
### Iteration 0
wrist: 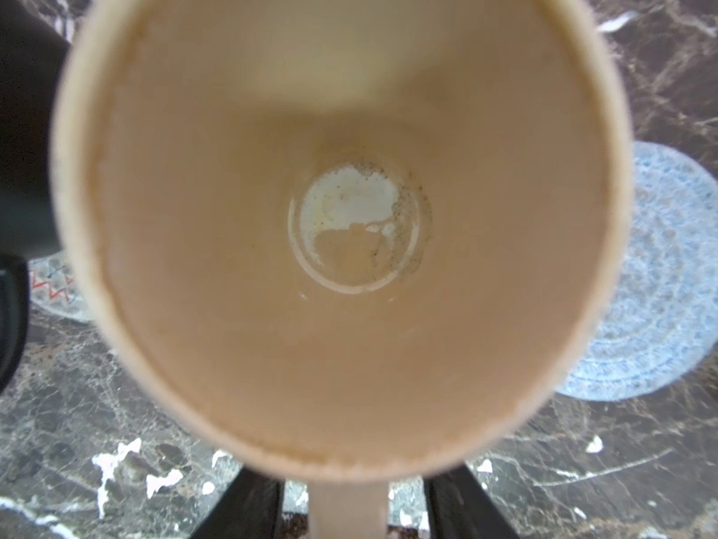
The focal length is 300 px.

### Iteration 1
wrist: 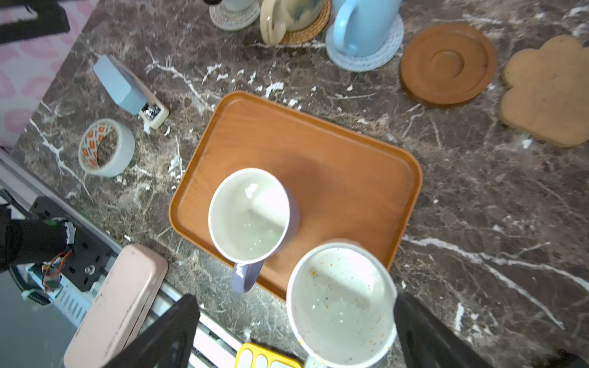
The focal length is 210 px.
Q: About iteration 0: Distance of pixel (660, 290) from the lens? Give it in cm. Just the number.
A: 13.4
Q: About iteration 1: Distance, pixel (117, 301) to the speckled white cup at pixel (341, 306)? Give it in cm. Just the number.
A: 29.7
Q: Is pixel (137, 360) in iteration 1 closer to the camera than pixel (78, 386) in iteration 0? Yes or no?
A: yes
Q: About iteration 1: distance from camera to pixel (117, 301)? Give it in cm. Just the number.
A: 28.7
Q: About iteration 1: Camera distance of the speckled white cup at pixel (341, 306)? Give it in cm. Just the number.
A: 24.7
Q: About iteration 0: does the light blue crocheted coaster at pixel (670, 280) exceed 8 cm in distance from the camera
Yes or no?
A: yes
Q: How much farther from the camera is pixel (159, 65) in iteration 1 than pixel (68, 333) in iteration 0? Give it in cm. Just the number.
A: 25.0
